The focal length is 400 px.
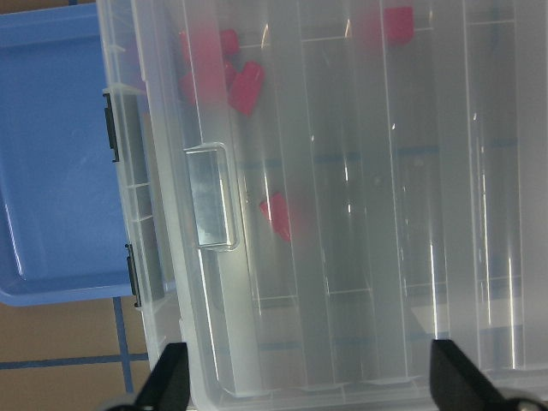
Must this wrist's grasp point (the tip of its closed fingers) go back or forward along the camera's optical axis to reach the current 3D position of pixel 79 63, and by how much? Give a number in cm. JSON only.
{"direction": "forward", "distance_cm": 29.2}

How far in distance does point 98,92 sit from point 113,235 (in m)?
0.17

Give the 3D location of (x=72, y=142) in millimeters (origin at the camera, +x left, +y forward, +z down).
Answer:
(240, 466, -76)

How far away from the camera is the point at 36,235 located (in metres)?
0.48

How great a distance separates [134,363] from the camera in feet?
1.66

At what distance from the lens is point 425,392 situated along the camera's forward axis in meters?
0.29

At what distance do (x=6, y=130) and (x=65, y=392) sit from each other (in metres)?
0.34

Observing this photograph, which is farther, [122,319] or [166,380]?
[122,319]

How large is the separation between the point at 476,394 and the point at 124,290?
429mm

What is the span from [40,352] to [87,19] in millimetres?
409

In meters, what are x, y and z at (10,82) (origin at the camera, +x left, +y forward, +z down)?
(0.306, 0.456, -0.144)

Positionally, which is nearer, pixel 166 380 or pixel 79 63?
pixel 166 380

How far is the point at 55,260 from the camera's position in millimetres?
487

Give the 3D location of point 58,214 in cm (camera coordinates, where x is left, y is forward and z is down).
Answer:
(26.3, 47.9, 0.9)

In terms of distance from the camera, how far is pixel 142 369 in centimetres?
50.8

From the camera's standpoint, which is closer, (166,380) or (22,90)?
(166,380)

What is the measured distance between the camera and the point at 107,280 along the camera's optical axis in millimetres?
477

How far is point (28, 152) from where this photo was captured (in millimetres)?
468

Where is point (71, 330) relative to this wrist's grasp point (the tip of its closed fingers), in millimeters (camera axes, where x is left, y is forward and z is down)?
(272, 342, 98)

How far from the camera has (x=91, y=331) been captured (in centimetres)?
50.2

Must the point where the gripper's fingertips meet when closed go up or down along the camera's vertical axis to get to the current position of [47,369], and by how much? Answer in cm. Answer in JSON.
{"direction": "down", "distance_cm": 15.2}

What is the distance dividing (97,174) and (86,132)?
1.97 inches

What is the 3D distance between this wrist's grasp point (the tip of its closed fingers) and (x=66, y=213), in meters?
0.42

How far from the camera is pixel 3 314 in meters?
0.50

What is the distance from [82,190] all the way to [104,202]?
0.03m
